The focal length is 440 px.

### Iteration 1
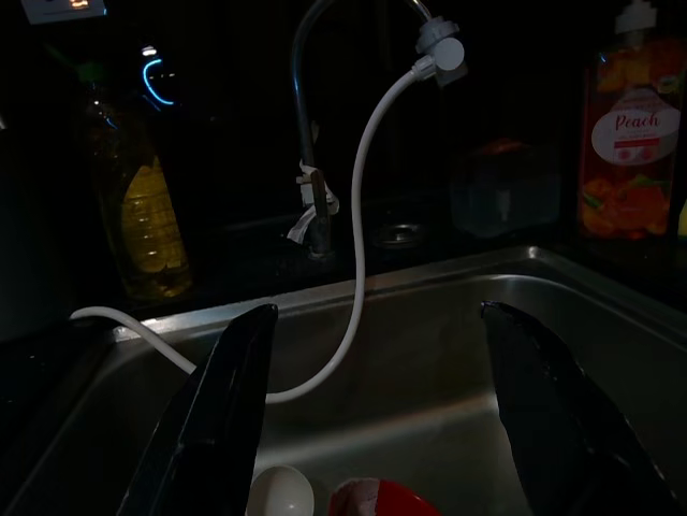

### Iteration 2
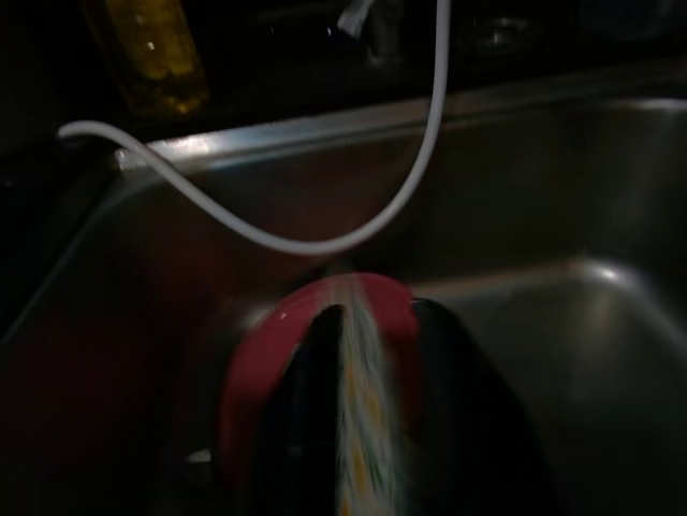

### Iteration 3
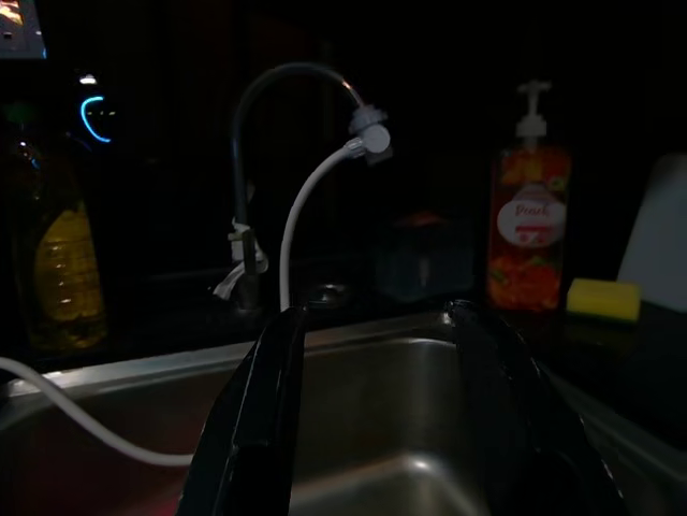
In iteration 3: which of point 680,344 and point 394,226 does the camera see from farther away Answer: That's point 394,226.
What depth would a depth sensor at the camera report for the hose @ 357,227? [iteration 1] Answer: The camera is 47.8 cm from the hose @ 357,227.
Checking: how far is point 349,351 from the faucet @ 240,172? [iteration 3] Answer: Estimated: 24.8 cm.
